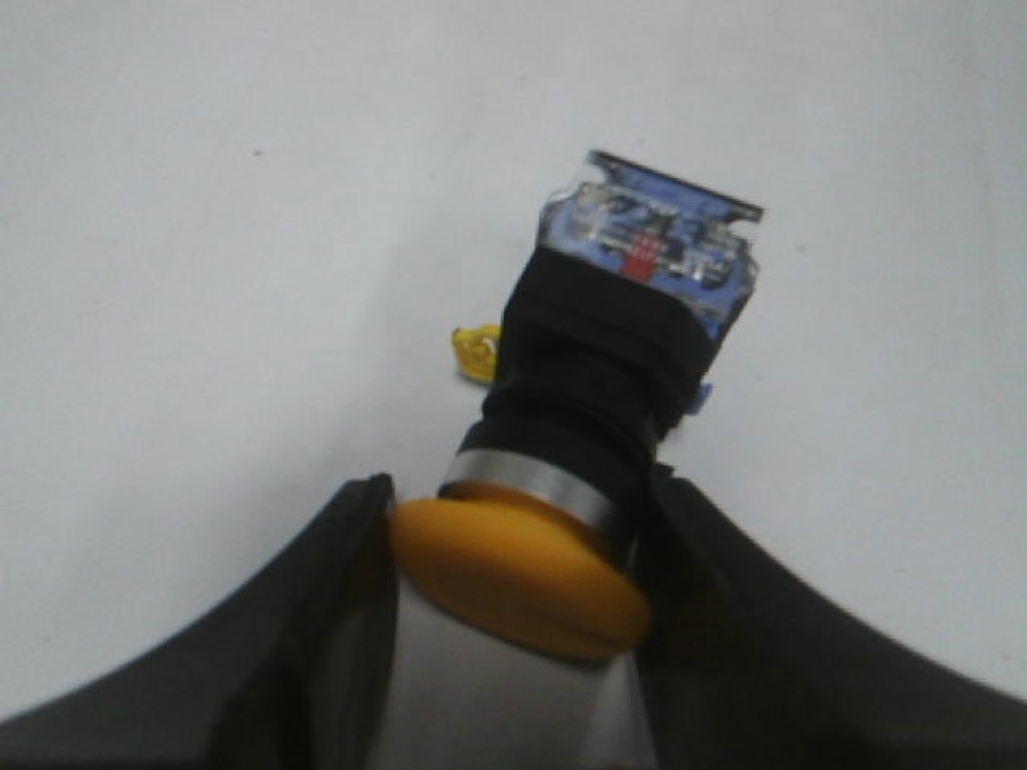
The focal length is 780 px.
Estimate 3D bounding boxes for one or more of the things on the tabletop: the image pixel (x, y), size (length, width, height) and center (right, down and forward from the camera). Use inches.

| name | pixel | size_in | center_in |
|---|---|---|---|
| yellow plastic object | [520, 570] | [1.4, 0.5, 1.3] | [0.0, 1.1, 4.5] |

